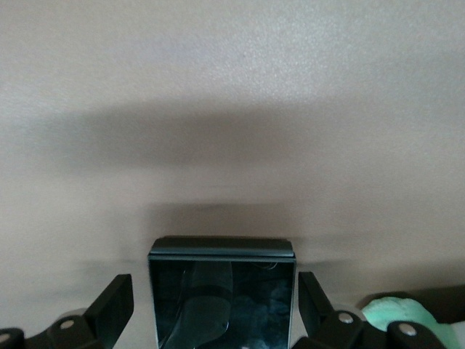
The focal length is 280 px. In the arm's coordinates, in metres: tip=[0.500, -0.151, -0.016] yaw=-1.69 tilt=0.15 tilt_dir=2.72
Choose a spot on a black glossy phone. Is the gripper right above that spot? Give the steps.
Black glossy phone: pixel (221, 298)
Spot straight below the gripper: (215, 278)
Offset right in the image ≈ 0.005 m
Offset up in the image ≈ 0.000 m
Image right, in the arm's axes = (cos(yaw), sin(yaw)) = (cos(-1.69), sin(-1.69)) = (-0.119, -0.993)
Image up, in the arm's axes = (-sin(yaw), cos(yaw)) = (0.993, -0.119)
Move = offset right × image right + offset up × image up = 0.005 × (-0.119, -0.993) + 0.000 × (0.993, -0.119) = (-0.001, -0.005) m
Target = tip + move = (0.500, -0.151) + (-0.001, -0.005) = (0.499, -0.156) m
Distance to move = √((-0.001)² + (-0.005)²) = 0.005 m
Lined up (within 0.02 m)? 0.005 < 0.02, so yes
